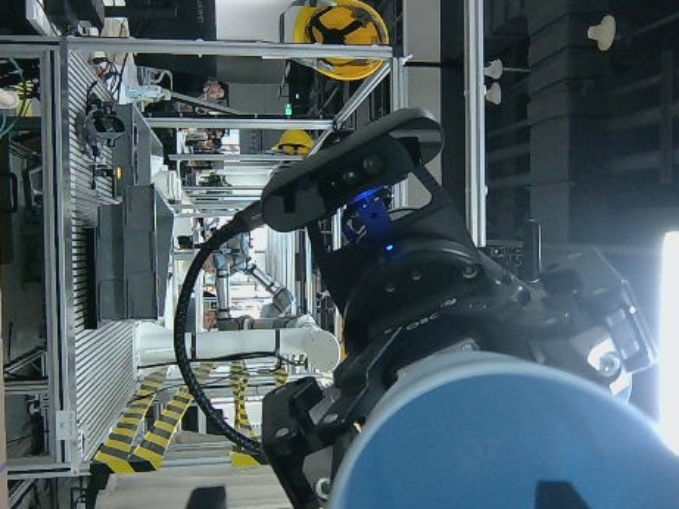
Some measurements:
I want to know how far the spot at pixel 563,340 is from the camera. The camera is 8.5 inches from the spot at pixel 563,340.
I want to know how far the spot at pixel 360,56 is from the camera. The camera is 74.1 inches from the spot at pixel 360,56.
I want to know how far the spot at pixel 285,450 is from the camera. The camera is 8.8 inches from the spot at pixel 285,450.
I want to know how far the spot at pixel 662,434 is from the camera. The camera is 6.2 inches from the spot at pixel 662,434.
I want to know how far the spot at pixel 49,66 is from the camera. The camera is 71.0 inches from the spot at pixel 49,66.
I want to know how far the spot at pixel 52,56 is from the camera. The camera is 71.1 inches from the spot at pixel 52,56.
